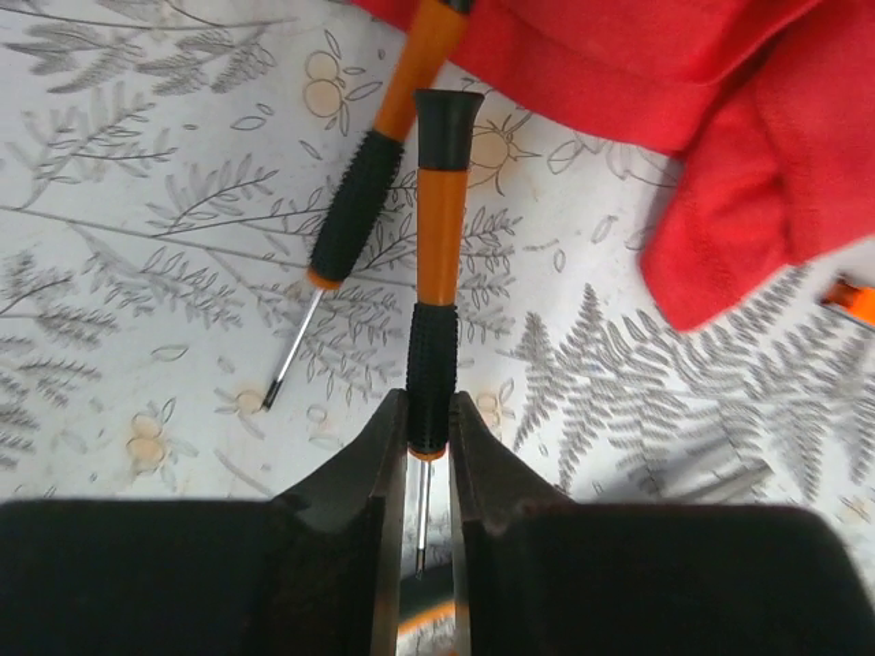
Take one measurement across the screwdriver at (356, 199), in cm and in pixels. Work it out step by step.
True span ~ 1.3 cm
Endpoints: (337, 191), (381, 210)
Span in pixels = sqrt((381 - 337)**2 + (210 - 191)**2) = 48 px
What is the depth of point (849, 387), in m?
0.173
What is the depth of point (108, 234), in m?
0.155
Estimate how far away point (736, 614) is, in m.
0.030
